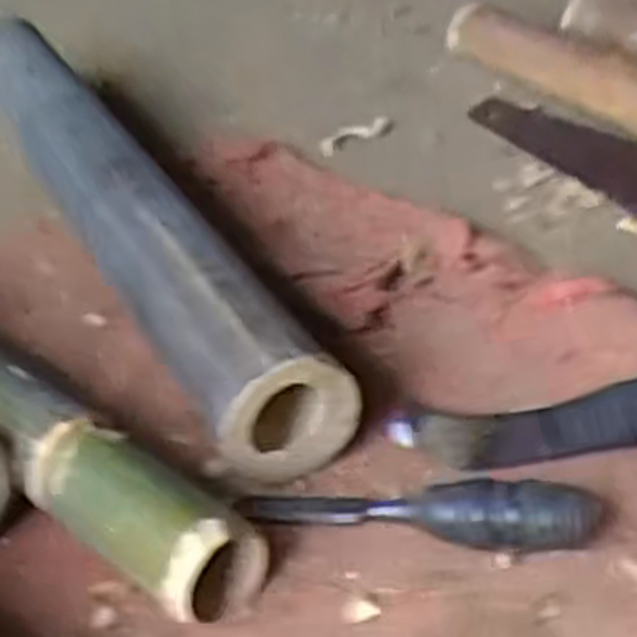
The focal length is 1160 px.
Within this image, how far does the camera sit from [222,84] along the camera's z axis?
3.593 feet

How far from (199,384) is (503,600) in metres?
0.203

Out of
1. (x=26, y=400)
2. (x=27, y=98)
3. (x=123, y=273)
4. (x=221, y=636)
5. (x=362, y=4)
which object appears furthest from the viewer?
(x=362, y=4)

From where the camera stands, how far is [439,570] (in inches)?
23.64

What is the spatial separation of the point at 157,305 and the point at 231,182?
0.841 ft

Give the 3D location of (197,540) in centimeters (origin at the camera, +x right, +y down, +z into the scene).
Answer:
(-5.8, 10.7, 55.2)

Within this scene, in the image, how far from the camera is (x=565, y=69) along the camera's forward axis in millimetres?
982

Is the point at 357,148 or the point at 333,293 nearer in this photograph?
the point at 333,293

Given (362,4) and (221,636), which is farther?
(362,4)

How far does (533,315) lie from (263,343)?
21.0cm

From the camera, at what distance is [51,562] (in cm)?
61.9

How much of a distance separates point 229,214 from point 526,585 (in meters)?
0.398

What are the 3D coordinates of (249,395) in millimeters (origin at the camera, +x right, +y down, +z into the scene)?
(-36, 41, 607)

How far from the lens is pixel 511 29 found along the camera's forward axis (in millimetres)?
1052

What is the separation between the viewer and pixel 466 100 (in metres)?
1.031

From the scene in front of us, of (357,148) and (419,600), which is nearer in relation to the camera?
(419,600)

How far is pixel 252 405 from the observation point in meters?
0.613

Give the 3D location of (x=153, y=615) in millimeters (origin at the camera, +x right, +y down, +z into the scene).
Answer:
(-85, 154, 586)

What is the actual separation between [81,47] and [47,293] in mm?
490

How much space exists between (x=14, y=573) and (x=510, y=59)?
650mm

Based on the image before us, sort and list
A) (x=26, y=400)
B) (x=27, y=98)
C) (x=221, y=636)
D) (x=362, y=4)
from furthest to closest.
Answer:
(x=362, y=4) > (x=27, y=98) > (x=26, y=400) > (x=221, y=636)

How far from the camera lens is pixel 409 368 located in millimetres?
727

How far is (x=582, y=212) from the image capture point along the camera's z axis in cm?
87.3
